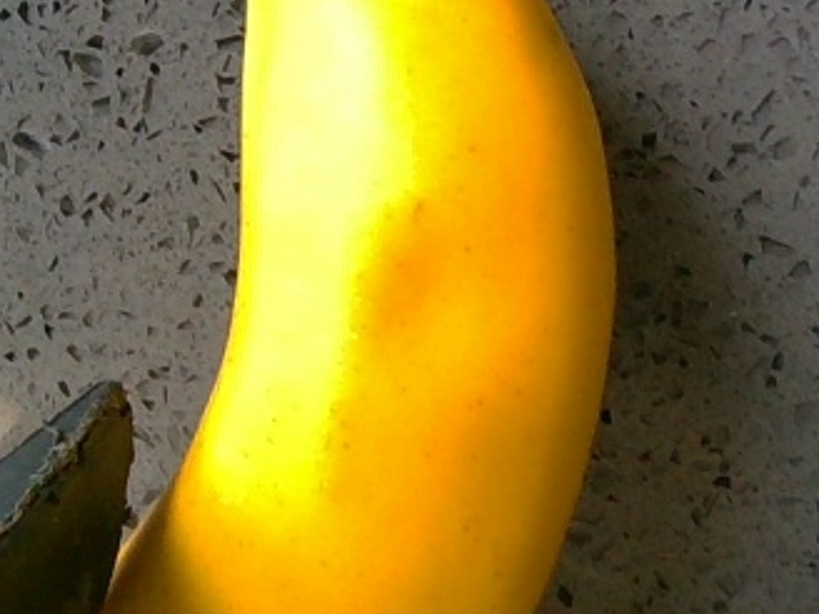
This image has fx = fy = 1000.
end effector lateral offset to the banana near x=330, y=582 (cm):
1.9 to the left
